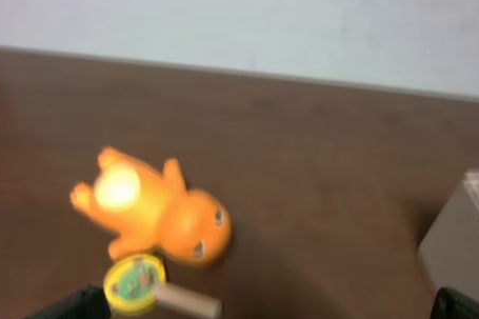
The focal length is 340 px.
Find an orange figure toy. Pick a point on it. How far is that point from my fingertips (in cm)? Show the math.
Where the fingertips would meet: at (261, 306), depth ≈ 9.5 cm
Orange figure toy: at (139, 201), depth ≈ 28.5 cm
Forward = object depth - fingertip depth = 28.5 - 9.5 = 19.0 cm
Right of the fingertips ≈ -10.4 cm
Down from the fingertips ≈ -2.0 cm
Total distance = sqrt(forward^2 + right^2 + down^2) = sqrt(19.0^2 + (-10.4)^2 + (-2.0)^2) = 21.8 cm
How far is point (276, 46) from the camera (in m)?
0.566
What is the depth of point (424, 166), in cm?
44.3
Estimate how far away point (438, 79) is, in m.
0.577
